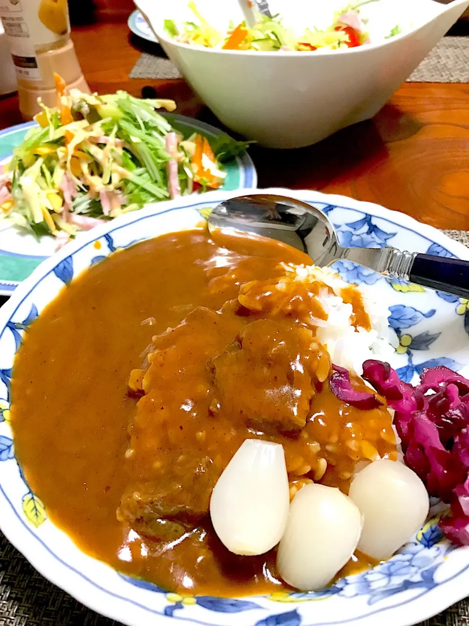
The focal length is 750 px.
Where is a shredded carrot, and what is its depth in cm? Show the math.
Position in the image: (60, 105)
Edges: (55, 72), (66, 124)
Size in the image = √((66 - 55)² + (124 - 72)²) = 53 px
True size ≈ 3.5 cm
Depth = focal length × true size / size in the image = 750 × 3.5 / 53 = 49.5 cm
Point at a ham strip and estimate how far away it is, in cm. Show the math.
Position in the image: (172, 165)
Edges: (171, 133), (174, 197)
Size in the image = √((174 - 171)² + (197 - 133)²) = 64 px
True size ≈ 4.2 cm
Depth = focal length × true size / size in the image = 750 × 4.2 / 64 = 49.2 cm
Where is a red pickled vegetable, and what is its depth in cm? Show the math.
Position in the image: (349, 391)
Edges: (331, 375), (374, 408)
Size in the image = √((374 - 331)² + (408 - 375)²) = 54 px
True size ≈ 2.4 cm
Depth = focal length × true size / size in the image = 750 × 2.4 / 54 = 33.3 cm
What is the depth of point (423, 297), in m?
0.40
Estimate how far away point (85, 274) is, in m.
0.41
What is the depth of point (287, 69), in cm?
43.7
